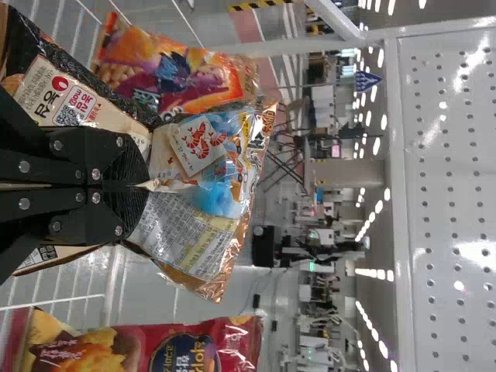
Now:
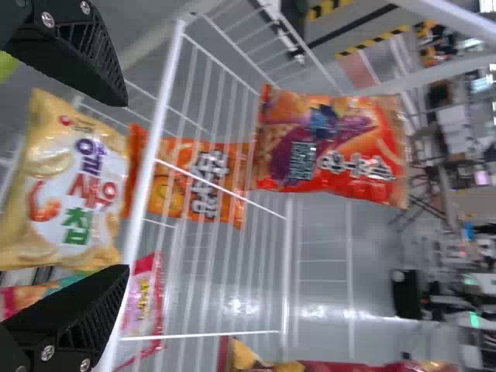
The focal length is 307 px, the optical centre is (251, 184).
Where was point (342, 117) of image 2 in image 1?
[194, 71]
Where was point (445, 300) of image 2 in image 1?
[291, 251]
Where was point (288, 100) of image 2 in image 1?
[135, 38]
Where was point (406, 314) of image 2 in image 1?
[261, 263]
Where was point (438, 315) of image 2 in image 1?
[286, 262]
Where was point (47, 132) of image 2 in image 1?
out of view
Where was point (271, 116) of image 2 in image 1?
[112, 54]
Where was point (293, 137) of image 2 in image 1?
[135, 83]
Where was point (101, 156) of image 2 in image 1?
out of view
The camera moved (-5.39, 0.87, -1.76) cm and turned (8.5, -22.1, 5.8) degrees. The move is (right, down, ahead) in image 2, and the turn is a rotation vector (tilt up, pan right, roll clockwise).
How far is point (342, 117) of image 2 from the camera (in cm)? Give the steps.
In image 1: (194, 71)
Lens distortion: small
Corrected for the turn = (194, 71) rotated by (-8.5, 22.1, -5.8) degrees = (305, 121)
Disparity in x = 305 - 342 = -37 px
Pixels from centre = 305 - 251 = 54 px
Depth = (focal length * move right - pixels from centre * move ahead) / disparity = (307 * (-5.39) - 54 * (-1.76)) / (-37) = (-1654.73 - (-95.04)) / (-37) = -1559.69 / (-37) = 42.2 cm
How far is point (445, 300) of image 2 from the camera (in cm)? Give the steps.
In image 1: (291, 251)
Lens distortion: small
Corrected for the turn = (291, 251) rotated by (-8.5, 22.1, -5.8) degrees = (442, 303)
Disparity in x = 442 - 445 = -3 px, too small to triangulate
Depth: about 344.9 cm
